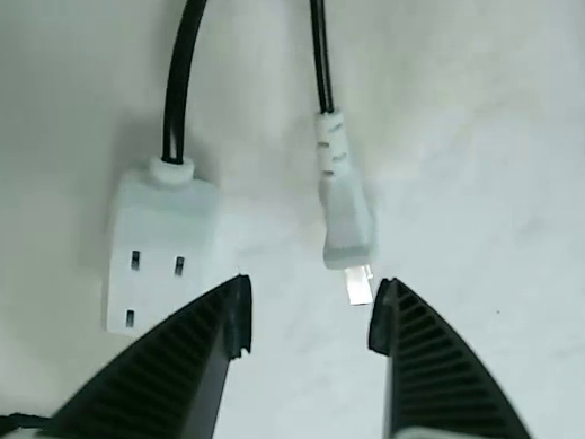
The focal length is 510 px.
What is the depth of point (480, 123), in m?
0.128
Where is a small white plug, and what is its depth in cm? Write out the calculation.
Pixel: (348, 249)
Endpoints: (323, 210), (367, 206)
Span in the image = sqrt((367 - 323)**2 + (210 - 206)**2) = 44 px
Real span ~ 1.3 cm
Depth = focal length * real span / span in the image = 510 * 1.3 / 44 = 15.1 cm
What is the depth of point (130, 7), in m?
0.120
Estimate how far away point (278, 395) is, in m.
0.201
